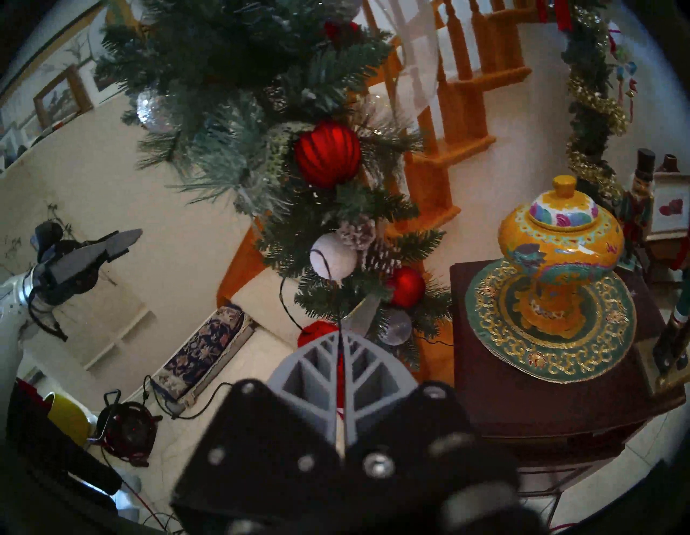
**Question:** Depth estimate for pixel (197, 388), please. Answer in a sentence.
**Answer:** In camera coordinates, pixel (197, 388) has a depth of 136.8 cm.

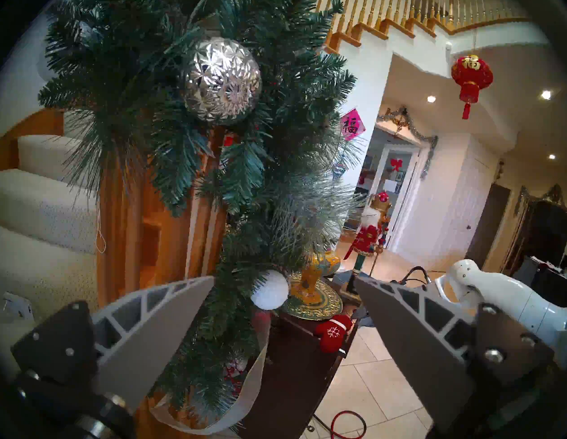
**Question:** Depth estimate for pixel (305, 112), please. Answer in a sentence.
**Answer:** In camera coordinates, pixel (305, 112) has a depth of 23.4 cm.

